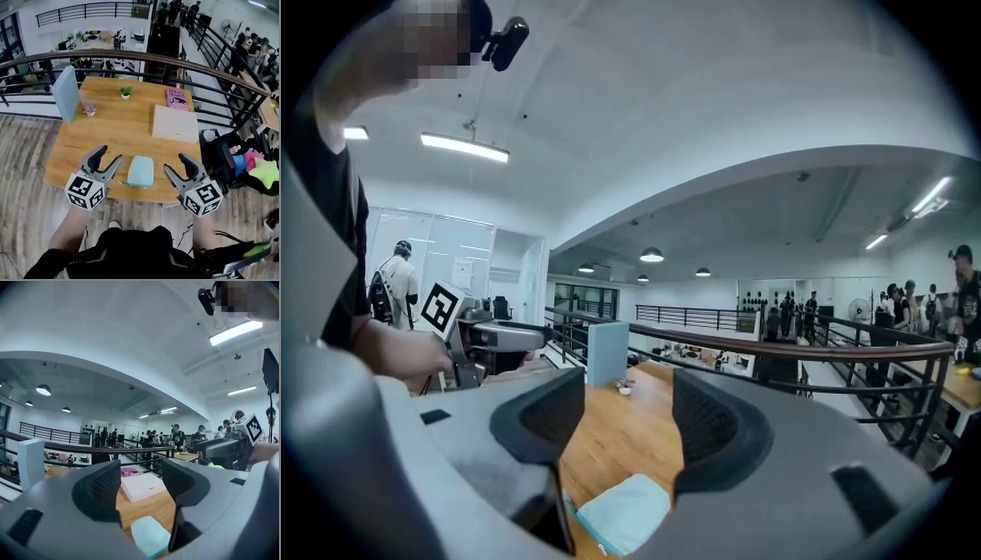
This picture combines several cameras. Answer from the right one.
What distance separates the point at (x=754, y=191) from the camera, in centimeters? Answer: Somewhere near 261.9 cm.
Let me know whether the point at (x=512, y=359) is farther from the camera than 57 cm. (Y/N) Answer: N
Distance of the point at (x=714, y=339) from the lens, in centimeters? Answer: Somewhere near 98.2 cm.
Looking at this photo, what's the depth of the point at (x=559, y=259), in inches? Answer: Somewhere near 213.5 in.
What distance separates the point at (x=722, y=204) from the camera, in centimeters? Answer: Maybe 328.5 cm.
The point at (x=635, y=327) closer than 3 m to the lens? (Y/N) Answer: Y
